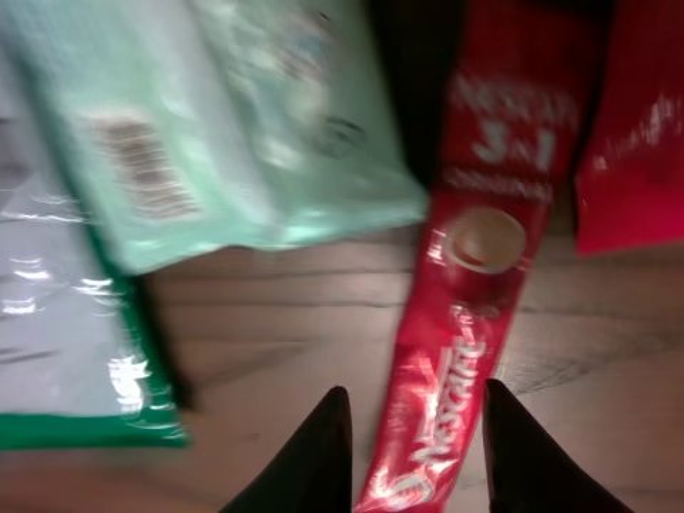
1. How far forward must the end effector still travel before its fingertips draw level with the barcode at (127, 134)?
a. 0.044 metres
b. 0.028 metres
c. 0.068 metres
b.
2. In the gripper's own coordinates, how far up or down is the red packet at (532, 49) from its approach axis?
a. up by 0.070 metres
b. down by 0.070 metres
a.
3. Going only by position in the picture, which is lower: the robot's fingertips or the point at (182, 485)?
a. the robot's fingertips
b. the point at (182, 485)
b.
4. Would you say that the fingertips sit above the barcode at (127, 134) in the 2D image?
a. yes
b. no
b.
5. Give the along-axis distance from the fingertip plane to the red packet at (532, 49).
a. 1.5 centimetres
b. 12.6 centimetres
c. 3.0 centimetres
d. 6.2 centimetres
c.
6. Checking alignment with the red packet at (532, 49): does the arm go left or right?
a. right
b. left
a.
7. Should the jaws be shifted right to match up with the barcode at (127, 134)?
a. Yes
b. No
b.
